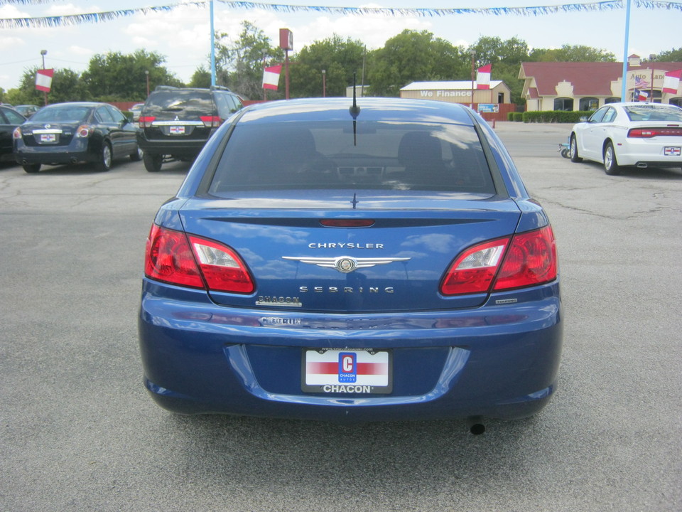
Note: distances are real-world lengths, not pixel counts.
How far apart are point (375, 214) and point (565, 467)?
1350 mm

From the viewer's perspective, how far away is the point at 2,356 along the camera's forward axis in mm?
4281

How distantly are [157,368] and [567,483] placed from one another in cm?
172

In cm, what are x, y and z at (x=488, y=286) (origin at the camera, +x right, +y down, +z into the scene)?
(57, 12, 268)

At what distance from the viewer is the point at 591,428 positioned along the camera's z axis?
3.29m

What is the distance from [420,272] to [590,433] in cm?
131

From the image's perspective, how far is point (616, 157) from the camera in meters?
13.9

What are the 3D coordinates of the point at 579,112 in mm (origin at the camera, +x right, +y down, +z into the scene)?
(20297, -12251, 59156)

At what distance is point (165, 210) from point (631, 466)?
2.24 m

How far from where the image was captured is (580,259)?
23.0 ft

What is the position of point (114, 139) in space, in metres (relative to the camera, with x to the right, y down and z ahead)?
(-5.23, -2.68, 16.02)

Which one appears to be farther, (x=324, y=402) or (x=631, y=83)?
(x=631, y=83)

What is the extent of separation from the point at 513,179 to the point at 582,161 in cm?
1515

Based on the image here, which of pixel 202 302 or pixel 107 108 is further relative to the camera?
pixel 107 108

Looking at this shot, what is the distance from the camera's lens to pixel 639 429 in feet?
10.7

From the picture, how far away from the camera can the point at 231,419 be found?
11.1 feet

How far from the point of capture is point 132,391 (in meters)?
3.75

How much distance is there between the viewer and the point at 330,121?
11.6ft

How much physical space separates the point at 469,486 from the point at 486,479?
0.32ft

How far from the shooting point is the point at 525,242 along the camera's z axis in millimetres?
2752

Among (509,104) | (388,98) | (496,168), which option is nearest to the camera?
(496,168)

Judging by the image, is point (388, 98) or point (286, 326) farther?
point (388, 98)

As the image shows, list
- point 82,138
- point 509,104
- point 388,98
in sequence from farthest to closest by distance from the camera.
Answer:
point 509,104
point 82,138
point 388,98
